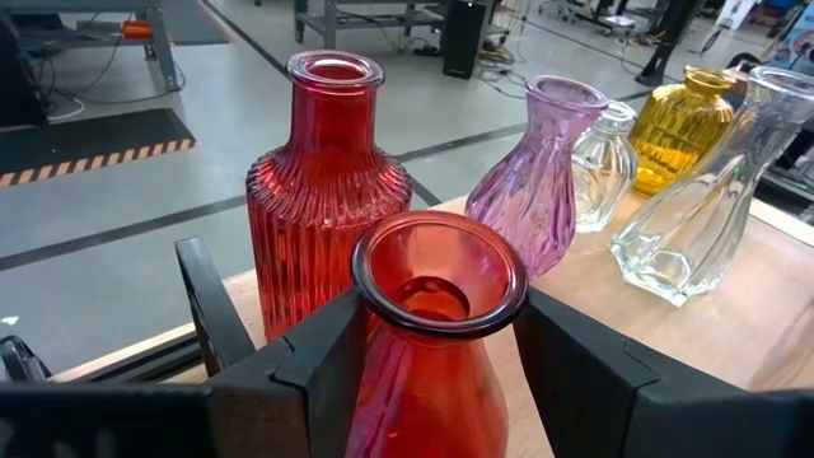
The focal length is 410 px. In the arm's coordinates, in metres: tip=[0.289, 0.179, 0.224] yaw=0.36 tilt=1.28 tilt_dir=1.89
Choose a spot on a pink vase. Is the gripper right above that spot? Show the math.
Pink vase: at (534, 178)
Spot straight below the gripper: (447, 304)
Offset right in the picture ≈ 0.052 m
Offset up in the picture ≈ 0.097 m
Picture right, in the arm's axes = (cos(yaw), sin(yaw)) = (cos(0.36), sin(0.36)) = (0.936, 0.352)
Picture up, in the arm's axes = (-sin(yaw), cos(yaw)) = (-0.352, 0.936)
Move = offset right × picture right + offset up × picture up = 0.052 × (0.936, 0.352) + 0.097 × (-0.352, 0.936) = (0.015, 0.109) m
Target = tip + move = (0.289, 0.179) + (0.015, 0.109) = (0.304, 0.288) m
Distance to move = √(0.015² + 0.109²) = 0.110 m
Lined up (within 0.02 m)? 0.110 ≥ 0.02, so no
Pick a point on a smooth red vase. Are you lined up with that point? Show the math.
Smooth red vase: at (430, 333)
Spot straight below the gripper: (447, 304)
Offset right in the picture ≈ -0.007 m
Offset up in the picture ≈ -0.020 m
Picture right, in the arm's axes = (cos(yaw), sin(yaw)) = (cos(0.36), sin(0.36)) = (0.936, 0.352)
Picture up, in the arm's axes = (-sin(yaw), cos(yaw)) = (-0.352, 0.936)
Move = offset right × picture right + offset up × picture up = -0.007 × (0.936, 0.352) + (-0.020) × (-0.352, 0.936) = (0.000, -0.021) m
Target = tip + move = (0.289, 0.179) + (0.000, -0.021) = (0.289, 0.158) m
Distance to move = √(0.000² + (-0.021)²) = 0.021 m
Lined up (within 0.02 m)? 0.021 ≥ 0.02, so no
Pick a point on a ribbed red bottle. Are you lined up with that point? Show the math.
Ribbed red bottle: at (324, 191)
Spot straight below the gripper: (447, 304)
Offset right in the picture ≈ -0.038 m
Offset up in the picture ≈ 0.037 m
Picture right, in the arm's axes = (cos(yaw), sin(yaw)) = (cos(0.36), sin(0.36)) = (0.936, 0.352)
Picture up, in the arm's axes = (-sin(yaw), cos(yaw)) = (-0.352, 0.936)
Move = offset right × picture right + offset up × picture up = -0.038 × (0.936, 0.352) + 0.037 × (-0.352, 0.936) = (-0.049, 0.021) m
Target = tip + move = (0.289, 0.179) + (-0.049, 0.021) = (0.240, 0.200) m
Distance to move = √((-0.049)² + 0.021²) = 0.053 m
Lined up (within 0.02 m)? 0.053 ≥ 0.02, so no
